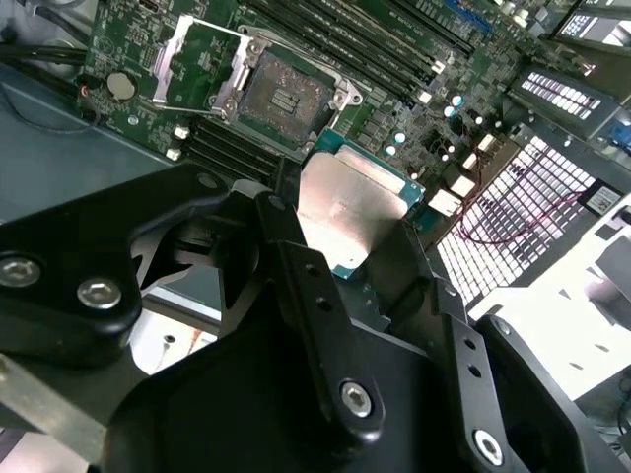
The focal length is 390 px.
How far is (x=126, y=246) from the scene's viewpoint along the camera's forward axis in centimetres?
7.3

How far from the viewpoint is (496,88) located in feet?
0.96

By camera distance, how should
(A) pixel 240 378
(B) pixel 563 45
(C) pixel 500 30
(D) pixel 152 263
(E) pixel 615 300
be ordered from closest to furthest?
(A) pixel 240 378 < (D) pixel 152 263 < (B) pixel 563 45 < (C) pixel 500 30 < (E) pixel 615 300

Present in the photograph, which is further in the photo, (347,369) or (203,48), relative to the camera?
(203,48)

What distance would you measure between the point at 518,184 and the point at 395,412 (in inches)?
9.48

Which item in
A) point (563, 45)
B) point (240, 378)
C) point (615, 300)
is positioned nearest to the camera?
point (240, 378)

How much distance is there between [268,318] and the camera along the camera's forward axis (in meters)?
0.08

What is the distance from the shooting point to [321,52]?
27.8 cm

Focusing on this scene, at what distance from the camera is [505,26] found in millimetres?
265

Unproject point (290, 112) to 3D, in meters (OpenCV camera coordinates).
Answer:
(-0.018, -0.095, 0.304)

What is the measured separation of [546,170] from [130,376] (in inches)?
10.36

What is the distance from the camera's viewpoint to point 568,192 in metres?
0.22

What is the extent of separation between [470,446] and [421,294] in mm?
61

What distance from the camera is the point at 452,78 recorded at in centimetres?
28.9

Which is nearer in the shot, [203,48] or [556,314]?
[203,48]

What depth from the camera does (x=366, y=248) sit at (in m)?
0.16

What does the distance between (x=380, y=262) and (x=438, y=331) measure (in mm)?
57

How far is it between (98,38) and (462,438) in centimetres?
33.2

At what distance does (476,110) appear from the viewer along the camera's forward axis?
0.30 meters

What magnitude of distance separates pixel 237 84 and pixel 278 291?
243 mm

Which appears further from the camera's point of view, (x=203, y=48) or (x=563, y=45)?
(x=203, y=48)

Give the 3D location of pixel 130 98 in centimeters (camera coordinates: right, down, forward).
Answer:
(-14.0, -10.5, 29.7)

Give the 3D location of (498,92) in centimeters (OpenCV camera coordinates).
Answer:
(14.0, -10.8, 29.4)
